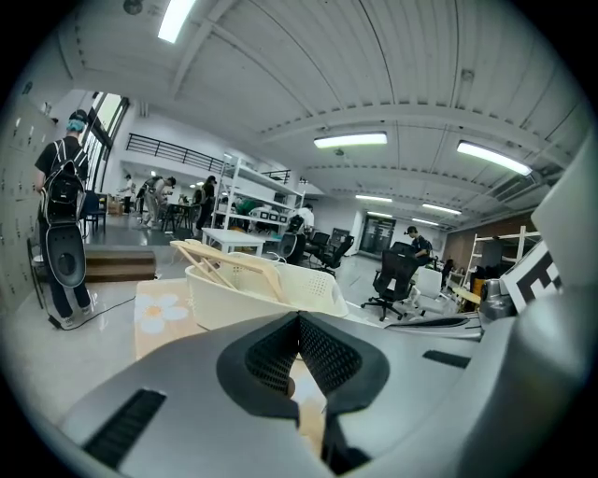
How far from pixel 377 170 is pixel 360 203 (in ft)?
6.216

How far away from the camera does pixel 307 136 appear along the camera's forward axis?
2.515 m

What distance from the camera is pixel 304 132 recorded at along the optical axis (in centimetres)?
238.7

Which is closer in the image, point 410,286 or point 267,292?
point 267,292

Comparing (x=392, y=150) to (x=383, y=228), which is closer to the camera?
(x=392, y=150)

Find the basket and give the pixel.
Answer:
(267, 290)

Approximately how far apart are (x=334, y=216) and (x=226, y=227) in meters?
4.158

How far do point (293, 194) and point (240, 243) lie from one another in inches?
98.32

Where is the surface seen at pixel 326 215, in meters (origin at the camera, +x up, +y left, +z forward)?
(1.025, -1.135, 5.488)

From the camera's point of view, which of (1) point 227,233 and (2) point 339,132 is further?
(2) point 339,132

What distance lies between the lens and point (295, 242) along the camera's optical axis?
8.473 ft

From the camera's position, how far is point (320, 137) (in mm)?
2014

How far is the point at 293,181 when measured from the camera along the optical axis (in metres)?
3.911

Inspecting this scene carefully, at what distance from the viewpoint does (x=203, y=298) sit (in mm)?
257

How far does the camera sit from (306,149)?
121.56 inches

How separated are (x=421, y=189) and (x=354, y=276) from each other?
129.18 inches

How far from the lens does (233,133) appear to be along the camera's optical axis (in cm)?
229.3

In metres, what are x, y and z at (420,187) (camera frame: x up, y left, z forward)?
(1.517, -3.454, 3.097)
